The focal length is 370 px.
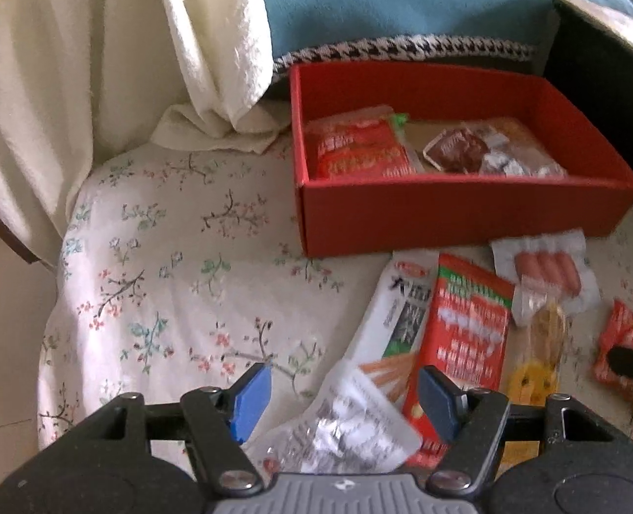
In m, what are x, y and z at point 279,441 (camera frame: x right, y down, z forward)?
(-0.022, 0.101, 0.181)

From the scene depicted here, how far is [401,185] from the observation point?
0.202 meters

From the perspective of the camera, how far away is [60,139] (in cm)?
29.1

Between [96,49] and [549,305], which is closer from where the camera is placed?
[549,305]

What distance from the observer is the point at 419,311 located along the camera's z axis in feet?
0.707

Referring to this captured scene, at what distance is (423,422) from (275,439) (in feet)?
0.267

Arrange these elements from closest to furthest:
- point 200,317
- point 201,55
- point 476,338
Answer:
1. point 476,338
2. point 200,317
3. point 201,55

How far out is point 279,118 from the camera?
0.337m

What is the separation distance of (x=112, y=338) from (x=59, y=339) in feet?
0.203

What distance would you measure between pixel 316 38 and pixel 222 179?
15.3cm

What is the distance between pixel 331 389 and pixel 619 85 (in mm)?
416

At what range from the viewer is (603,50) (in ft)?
0.839

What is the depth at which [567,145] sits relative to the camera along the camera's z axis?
0.296 meters

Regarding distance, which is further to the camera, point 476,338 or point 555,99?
point 555,99

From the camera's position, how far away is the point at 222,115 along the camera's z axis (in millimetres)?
298

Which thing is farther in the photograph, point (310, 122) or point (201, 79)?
point (310, 122)

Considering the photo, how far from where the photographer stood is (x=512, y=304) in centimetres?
21.8

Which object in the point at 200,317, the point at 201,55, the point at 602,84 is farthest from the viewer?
the point at 602,84

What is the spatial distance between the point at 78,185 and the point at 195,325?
0.758 ft

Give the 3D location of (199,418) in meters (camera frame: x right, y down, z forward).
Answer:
(-0.029, 0.039, 0.081)

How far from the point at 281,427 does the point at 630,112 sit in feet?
1.444

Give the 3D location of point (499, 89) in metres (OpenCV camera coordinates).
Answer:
(0.191, -0.184, 0.325)

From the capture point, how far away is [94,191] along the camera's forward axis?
308 millimetres
